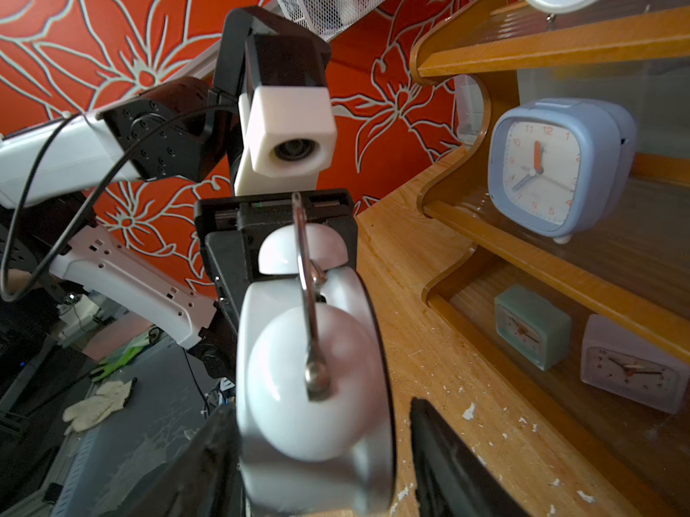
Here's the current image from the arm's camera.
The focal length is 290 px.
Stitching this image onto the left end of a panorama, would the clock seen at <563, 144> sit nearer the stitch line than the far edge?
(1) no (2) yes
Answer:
2
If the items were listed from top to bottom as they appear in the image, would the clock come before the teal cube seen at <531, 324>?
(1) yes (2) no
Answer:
1
